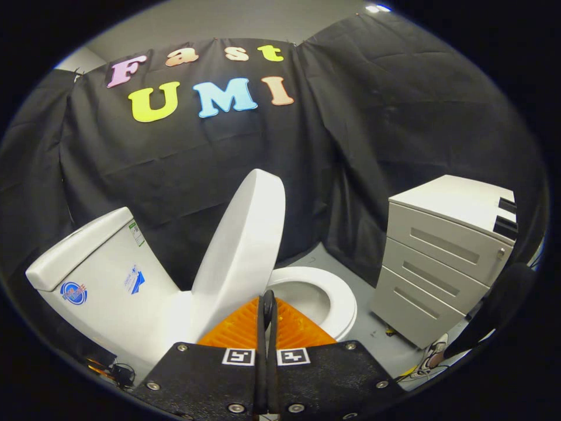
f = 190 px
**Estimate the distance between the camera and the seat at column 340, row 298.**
around 13.7 inches

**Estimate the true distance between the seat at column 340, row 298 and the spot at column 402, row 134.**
around 35.4 inches

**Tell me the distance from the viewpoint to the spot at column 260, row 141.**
around 42.3 inches

